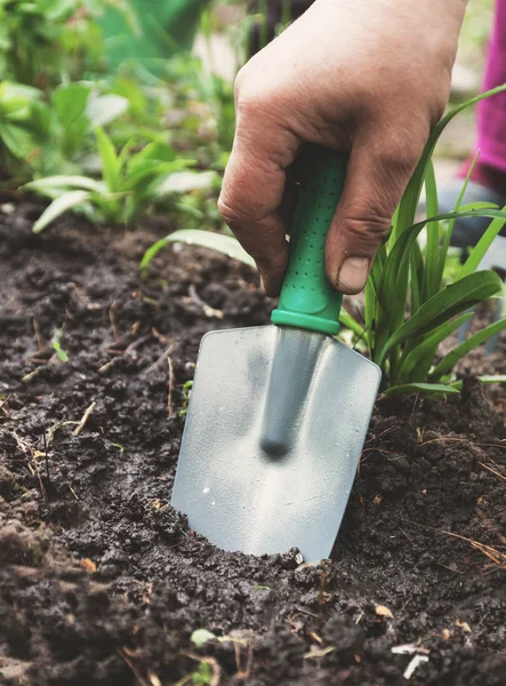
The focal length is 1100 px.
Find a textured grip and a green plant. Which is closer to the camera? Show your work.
Textured grip: pixel (310, 246), depth ≈ 51.1 cm
Green plant: pixel (120, 184), depth ≈ 71.3 cm
Compare the depths: 51.1 < 71.3
Answer: textured grip
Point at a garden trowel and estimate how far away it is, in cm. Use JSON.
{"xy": [279, 404], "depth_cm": 52.2}
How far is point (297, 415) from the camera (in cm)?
52.4
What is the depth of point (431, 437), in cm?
53.9
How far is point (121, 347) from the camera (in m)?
0.618
